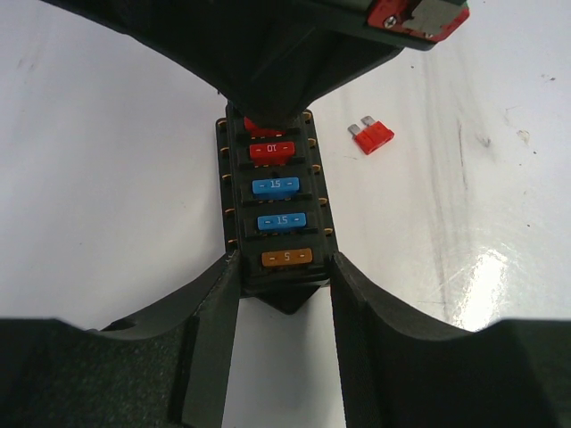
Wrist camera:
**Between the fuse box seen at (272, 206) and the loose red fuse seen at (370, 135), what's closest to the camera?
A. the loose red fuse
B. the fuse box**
B. the fuse box

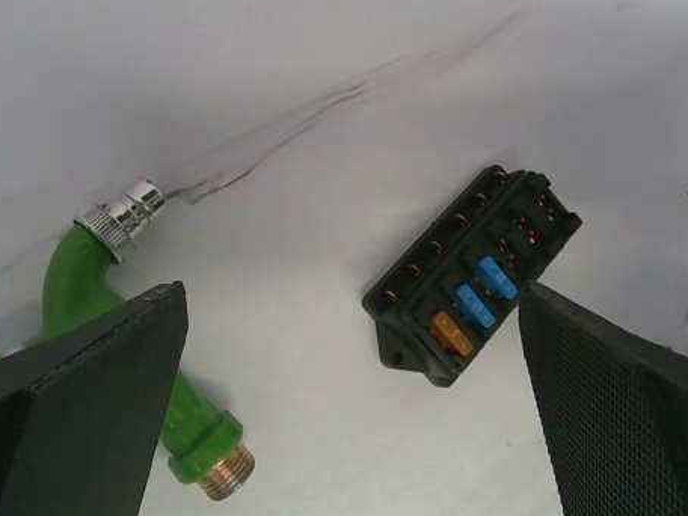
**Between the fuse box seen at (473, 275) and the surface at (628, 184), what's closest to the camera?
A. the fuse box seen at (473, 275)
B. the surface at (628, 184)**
A. the fuse box seen at (473, 275)

